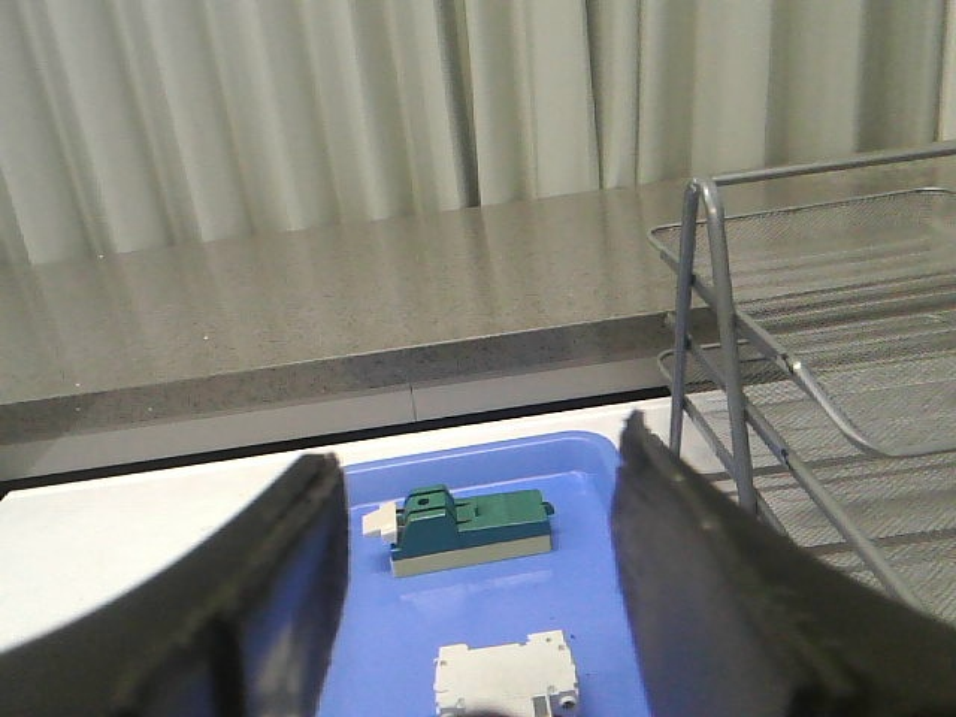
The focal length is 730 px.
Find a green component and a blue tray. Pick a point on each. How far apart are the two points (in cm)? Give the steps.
Green component: at (436, 523), depth ≈ 53.0 cm
Blue tray: at (493, 604), depth ≈ 50.5 cm
Difference across the image ≈ 6.3 cm
Depth difference = 53.0 - 50.5 = 2.5 cm
Distance = √(difference across the image² + depth difference²) = √(6.3² + 2.5²) = 6.8 cm
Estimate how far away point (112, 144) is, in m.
1.19
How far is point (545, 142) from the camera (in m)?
1.19
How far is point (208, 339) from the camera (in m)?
0.81
